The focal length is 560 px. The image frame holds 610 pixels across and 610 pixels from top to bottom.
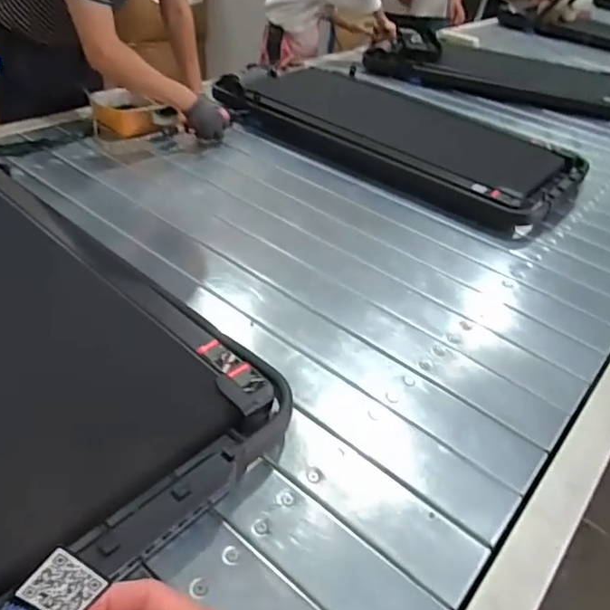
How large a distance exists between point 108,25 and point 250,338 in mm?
915

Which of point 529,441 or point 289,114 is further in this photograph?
point 289,114

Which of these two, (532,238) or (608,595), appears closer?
(532,238)

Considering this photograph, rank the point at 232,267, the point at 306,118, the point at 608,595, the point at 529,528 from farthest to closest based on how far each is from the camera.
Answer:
the point at 306,118, the point at 608,595, the point at 232,267, the point at 529,528

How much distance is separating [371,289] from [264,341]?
320 mm

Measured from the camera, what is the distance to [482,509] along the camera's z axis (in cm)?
76.2

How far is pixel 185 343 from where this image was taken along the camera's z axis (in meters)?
0.842

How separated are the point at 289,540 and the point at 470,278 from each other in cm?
78.7

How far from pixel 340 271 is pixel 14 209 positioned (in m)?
0.679

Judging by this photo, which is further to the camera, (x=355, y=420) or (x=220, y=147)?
(x=220, y=147)

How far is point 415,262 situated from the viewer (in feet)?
4.231

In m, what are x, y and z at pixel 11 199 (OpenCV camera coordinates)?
(-0.597, -0.215, 1.138)

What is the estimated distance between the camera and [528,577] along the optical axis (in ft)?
2.198

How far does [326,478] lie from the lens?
0.779 meters

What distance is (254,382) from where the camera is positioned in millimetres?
799

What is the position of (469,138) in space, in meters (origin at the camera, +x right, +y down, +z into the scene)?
(0.542, -0.551, 1.830)

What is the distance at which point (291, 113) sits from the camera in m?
1.840

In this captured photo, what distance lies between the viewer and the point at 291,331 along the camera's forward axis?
3.442 feet

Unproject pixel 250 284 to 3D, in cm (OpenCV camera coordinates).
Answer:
(-11.3, -4.2, 115.1)

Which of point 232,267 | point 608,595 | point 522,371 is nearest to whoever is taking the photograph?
point 522,371

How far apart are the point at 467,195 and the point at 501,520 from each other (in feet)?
3.083

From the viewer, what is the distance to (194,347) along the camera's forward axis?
0.849 meters

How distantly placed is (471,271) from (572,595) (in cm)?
105.2
